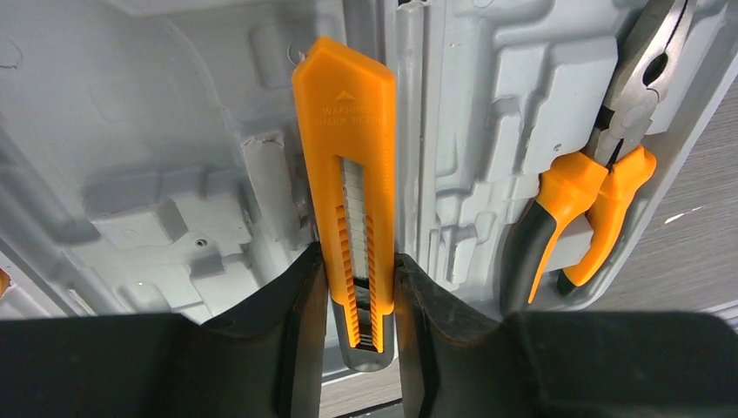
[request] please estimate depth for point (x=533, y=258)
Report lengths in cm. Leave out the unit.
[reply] 17.8
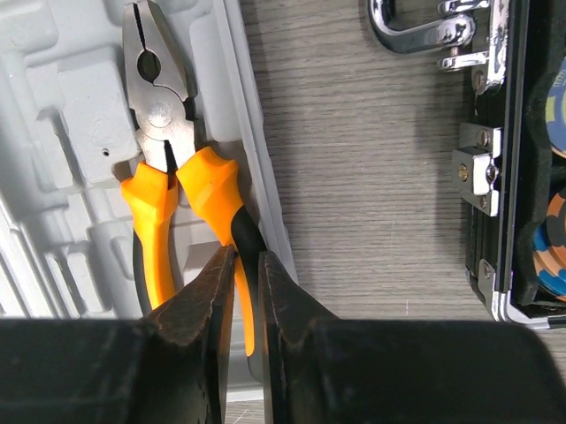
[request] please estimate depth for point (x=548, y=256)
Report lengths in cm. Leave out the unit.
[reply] 14.0
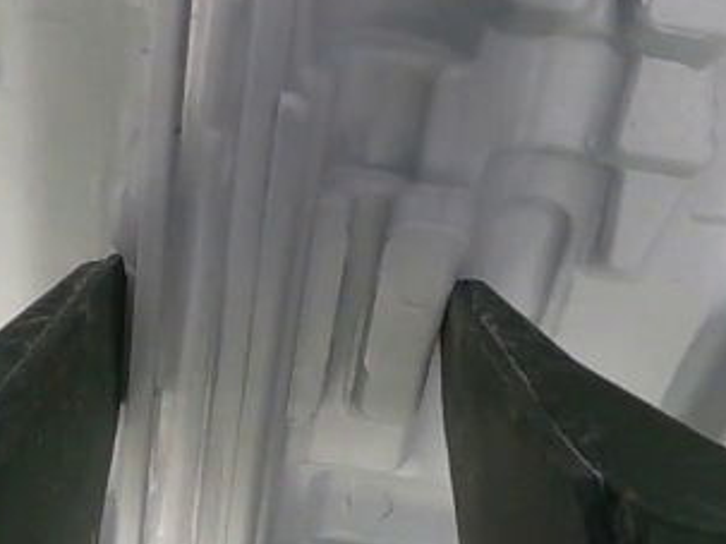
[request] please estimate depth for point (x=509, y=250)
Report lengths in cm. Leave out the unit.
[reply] 14.8
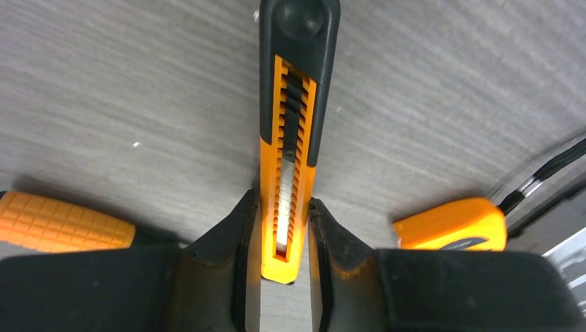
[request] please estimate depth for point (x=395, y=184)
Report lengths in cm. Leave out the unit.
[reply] 16.0
